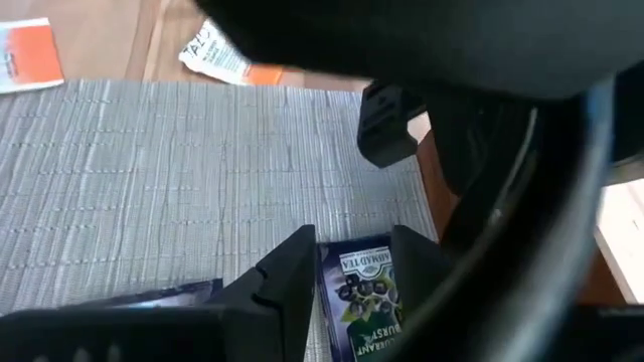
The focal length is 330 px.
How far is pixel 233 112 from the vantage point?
23.9 centimetres

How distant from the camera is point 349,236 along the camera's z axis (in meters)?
0.211

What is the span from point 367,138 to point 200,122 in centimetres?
12.5

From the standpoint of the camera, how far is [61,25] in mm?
245

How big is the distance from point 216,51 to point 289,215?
0.495ft

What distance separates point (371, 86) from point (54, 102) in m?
0.208

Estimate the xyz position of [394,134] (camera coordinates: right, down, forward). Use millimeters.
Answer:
(33, -24, 162)

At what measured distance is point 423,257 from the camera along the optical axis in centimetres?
8.0

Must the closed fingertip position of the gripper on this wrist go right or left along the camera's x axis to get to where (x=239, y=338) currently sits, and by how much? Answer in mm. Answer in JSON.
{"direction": "left", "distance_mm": 21}

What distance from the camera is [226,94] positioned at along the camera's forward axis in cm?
24.5

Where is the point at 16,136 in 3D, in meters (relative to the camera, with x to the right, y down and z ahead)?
(-0.192, -0.028, 0.198)

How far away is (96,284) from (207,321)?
0.589 feet

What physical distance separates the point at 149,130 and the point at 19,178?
74mm

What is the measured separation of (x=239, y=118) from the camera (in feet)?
0.779

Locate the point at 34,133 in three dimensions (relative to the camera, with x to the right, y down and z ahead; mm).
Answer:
(-184, -30, 202)

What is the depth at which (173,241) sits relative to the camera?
0.616 ft

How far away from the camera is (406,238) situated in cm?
9.4

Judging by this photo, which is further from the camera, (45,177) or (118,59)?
(118,59)

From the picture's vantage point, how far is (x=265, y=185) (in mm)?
216

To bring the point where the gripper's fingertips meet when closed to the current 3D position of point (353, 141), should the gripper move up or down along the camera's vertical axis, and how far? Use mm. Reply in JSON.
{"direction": "up", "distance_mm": 49}

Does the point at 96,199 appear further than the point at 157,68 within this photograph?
No

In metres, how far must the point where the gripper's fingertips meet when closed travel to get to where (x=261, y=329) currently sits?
0.066

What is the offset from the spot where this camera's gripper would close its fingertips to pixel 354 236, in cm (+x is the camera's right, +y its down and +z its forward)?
(0.6, 1.7, 10.3)

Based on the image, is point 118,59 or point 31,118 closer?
point 31,118

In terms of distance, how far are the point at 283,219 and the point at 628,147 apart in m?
0.170
